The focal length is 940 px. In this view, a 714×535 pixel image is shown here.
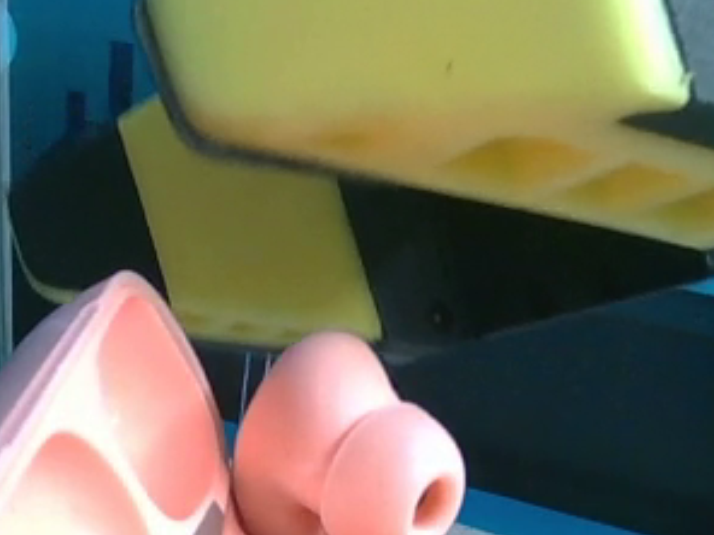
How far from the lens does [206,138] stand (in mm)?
78

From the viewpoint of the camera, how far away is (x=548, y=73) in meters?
0.070

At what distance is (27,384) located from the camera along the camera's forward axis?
0.192 ft

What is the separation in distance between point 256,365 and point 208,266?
65.9 centimetres

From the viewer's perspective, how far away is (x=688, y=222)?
100mm

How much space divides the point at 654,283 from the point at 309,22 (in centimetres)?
8.3

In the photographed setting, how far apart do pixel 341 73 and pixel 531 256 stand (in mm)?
90

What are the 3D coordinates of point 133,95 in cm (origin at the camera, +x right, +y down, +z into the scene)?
(-17.7, -13.5, 75.3)

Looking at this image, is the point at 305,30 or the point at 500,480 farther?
the point at 500,480

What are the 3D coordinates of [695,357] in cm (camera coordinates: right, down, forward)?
(24.7, 6.7, 69.8)

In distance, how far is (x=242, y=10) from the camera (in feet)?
0.247

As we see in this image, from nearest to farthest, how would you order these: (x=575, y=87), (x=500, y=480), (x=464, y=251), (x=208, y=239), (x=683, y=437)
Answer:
(x=575, y=87), (x=208, y=239), (x=464, y=251), (x=683, y=437), (x=500, y=480)

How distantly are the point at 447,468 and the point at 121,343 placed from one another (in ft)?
0.090

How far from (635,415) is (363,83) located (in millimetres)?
694

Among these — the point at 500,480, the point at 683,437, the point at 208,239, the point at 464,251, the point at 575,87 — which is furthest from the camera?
the point at 500,480

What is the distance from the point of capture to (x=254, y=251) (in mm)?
149

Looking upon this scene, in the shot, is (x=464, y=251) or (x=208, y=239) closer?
(x=208, y=239)

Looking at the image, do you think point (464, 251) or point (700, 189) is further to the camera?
point (464, 251)

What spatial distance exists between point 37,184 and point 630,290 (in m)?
0.088

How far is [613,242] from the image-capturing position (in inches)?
5.65

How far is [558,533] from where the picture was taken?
2.410 feet

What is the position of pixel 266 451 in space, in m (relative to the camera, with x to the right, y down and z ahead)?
(-0.008, 0.015, 0.077)

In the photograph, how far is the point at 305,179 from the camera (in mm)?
156
